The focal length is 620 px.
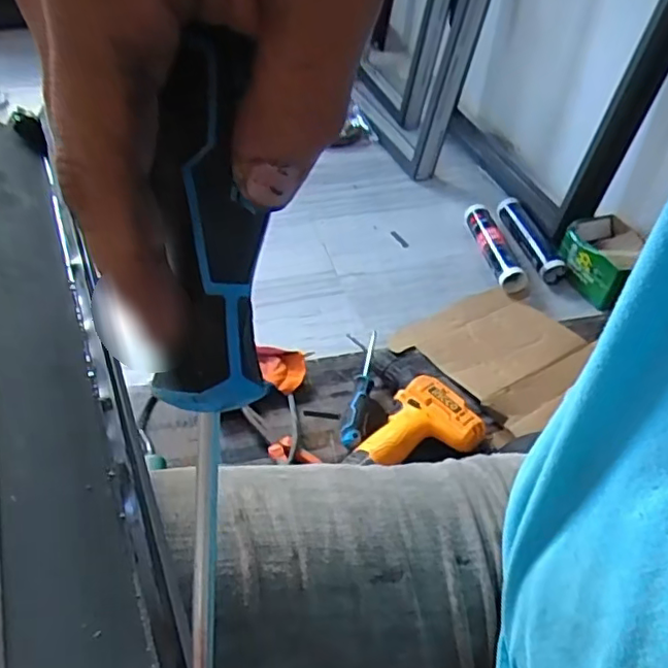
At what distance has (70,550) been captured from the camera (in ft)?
0.745

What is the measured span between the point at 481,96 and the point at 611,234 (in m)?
0.483

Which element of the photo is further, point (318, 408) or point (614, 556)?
point (318, 408)

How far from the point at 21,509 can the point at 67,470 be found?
2.9cm

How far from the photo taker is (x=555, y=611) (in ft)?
0.850

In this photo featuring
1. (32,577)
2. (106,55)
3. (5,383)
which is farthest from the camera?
(5,383)

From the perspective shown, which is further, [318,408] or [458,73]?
[458,73]

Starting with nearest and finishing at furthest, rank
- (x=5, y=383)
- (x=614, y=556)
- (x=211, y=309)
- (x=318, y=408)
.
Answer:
(x=211, y=309) < (x=614, y=556) < (x=5, y=383) < (x=318, y=408)

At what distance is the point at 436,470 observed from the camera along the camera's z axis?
1.223ft

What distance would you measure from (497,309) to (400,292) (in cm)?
16.4

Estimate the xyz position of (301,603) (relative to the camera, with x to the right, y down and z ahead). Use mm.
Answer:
(-14, 120, 278)

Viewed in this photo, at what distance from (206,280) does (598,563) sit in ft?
0.618

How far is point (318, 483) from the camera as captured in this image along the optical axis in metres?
0.326

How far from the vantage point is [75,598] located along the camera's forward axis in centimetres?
21.4

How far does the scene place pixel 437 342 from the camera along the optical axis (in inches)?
38.64

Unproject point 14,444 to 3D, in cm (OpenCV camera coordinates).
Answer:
(-12.7, 4.4, 24.8)

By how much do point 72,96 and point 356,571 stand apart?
243 mm

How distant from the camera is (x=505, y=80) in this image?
4.613ft

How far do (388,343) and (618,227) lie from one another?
1.592 ft

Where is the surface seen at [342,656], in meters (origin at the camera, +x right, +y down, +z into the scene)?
(0.004, 0.145, 0.282)

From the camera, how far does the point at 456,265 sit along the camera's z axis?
44.54 inches

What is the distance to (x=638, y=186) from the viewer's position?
3.516 ft

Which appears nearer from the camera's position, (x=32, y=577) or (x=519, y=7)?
(x=32, y=577)
